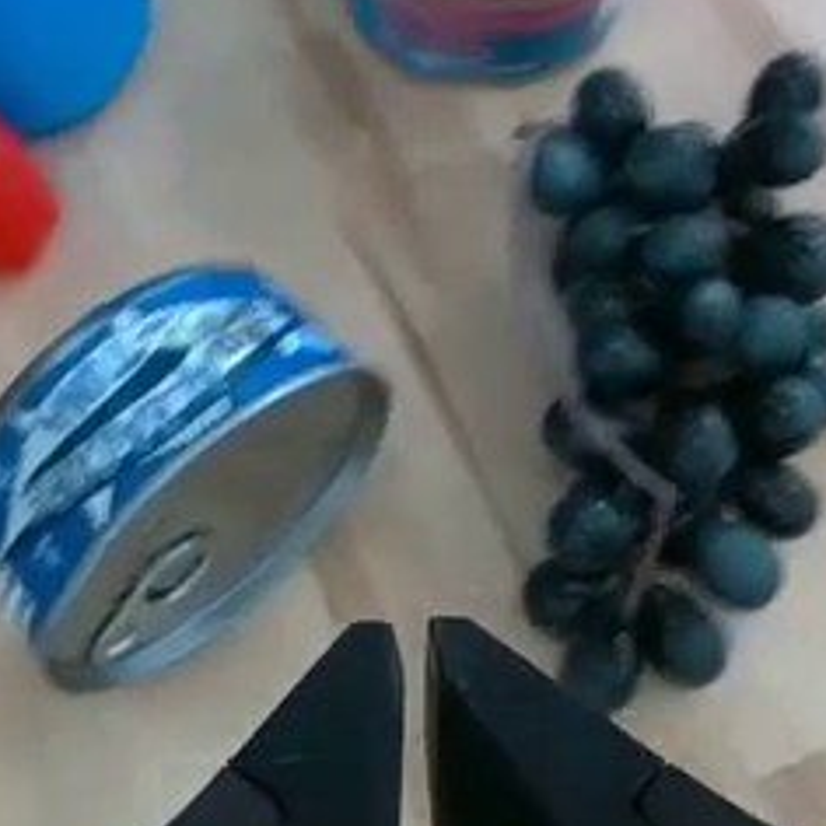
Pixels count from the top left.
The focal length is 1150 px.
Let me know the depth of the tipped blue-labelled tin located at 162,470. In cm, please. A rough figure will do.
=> 18 cm
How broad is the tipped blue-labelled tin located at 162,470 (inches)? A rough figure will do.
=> 3 in
